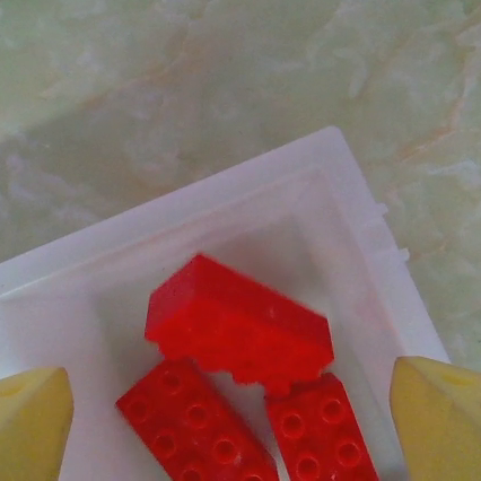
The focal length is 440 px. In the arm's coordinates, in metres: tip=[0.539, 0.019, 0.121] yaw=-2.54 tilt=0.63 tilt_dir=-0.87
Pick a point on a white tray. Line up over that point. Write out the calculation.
White tray: pixel (293, 218)
Where the gripper would land: (243, 348)
Offset right in the image ≈ 0.022 m
Offset up in the image ≈ 0.050 m
Image right, in the arm's axes = (cos(yaw), sin(yaw)) = (cos(-2.54), sin(-2.54)) = (-0.824, -0.566)
Image up, in the arm's axes = (-sin(yaw), cos(yaw)) = (0.566, -0.824)
Move = offset right * image right + offset up * image up = 0.022 * (-0.824, -0.566) + 0.050 * (0.566, -0.824) = (0.010, -0.054) m
Goal = tip + move = (0.539, 0.019) + (0.010, -0.054) = (0.549, -0.035) m
Length of the move = sqrt(0.010^2 + (-0.054)^2) = 0.055 m
Lined up before moving (within 0.02 m)? 0.055 >= 0.02, so no
